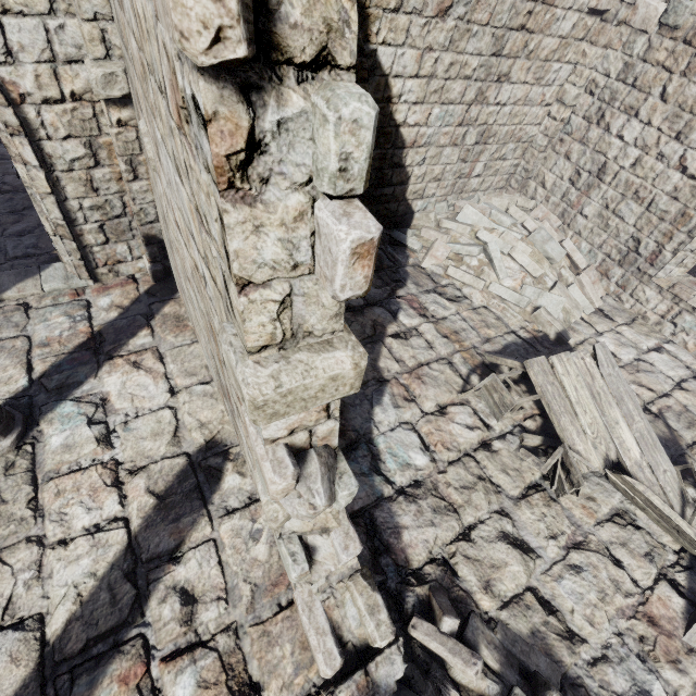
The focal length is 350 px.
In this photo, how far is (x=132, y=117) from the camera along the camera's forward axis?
471cm

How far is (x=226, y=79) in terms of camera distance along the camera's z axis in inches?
47.2

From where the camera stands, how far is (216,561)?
3961mm

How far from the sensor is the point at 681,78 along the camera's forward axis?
6852 mm

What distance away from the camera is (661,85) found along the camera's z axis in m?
7.12

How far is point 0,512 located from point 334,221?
5151 mm

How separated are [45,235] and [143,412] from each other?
4934 millimetres

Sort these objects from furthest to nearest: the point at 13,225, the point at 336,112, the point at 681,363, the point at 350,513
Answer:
the point at 681,363 > the point at 13,225 > the point at 350,513 > the point at 336,112

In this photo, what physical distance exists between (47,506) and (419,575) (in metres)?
4.44

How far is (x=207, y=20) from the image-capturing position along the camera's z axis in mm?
972

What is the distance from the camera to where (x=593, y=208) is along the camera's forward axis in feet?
28.6

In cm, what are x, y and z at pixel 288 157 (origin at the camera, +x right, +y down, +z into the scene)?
(-25, -79, 144)

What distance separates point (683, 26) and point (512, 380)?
751 cm

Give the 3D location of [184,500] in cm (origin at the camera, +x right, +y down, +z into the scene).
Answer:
(-203, 189, 431)

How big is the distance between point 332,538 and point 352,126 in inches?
132

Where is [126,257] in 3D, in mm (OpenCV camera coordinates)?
(-4027, -1652, 6332)

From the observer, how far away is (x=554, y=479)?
5027mm

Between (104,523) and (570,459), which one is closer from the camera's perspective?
(104,523)

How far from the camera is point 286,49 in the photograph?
1.23 meters

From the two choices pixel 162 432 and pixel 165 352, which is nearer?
pixel 162 432

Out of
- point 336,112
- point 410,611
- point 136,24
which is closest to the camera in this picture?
point 336,112

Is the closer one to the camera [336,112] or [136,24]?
[336,112]

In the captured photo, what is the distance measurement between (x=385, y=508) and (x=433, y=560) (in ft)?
2.67
